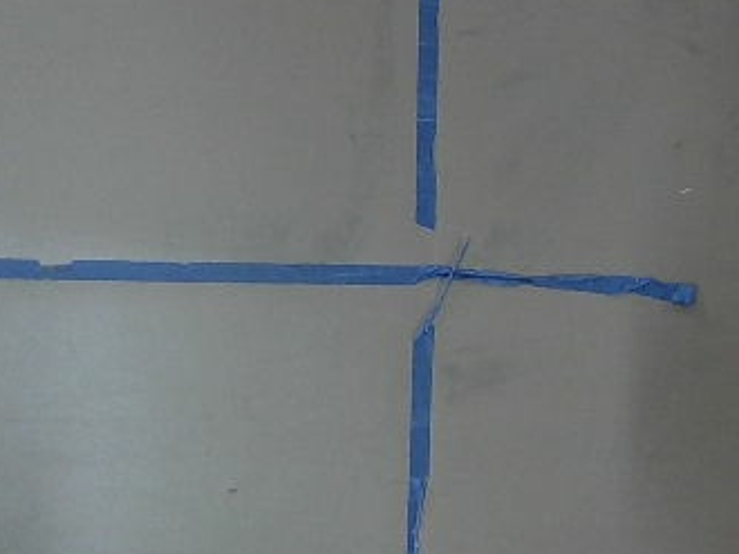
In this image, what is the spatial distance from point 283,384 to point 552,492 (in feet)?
0.473

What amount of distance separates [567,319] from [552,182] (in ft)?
0.223

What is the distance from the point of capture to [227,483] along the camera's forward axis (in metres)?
0.520

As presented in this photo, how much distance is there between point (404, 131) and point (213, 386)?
157 millimetres

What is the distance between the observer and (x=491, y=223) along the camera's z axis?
51.0cm

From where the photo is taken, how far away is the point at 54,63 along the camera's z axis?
0.502 meters

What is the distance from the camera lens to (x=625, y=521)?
0.522 metres

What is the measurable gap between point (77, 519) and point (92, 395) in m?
0.062

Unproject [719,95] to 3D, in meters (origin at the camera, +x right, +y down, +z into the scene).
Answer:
(0.172, -0.089, 0.505)

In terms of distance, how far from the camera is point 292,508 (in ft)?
1.709

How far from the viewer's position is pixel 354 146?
1.662ft

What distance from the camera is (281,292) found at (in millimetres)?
512

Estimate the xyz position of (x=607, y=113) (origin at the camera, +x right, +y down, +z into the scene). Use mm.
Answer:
(117, -80, 506)

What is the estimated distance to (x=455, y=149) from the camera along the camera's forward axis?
1.663 feet

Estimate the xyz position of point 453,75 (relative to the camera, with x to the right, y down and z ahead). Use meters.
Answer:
(0.041, -0.098, 0.504)

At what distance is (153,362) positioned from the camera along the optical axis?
51.4 cm

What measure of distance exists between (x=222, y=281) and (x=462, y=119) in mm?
141

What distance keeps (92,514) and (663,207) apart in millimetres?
320
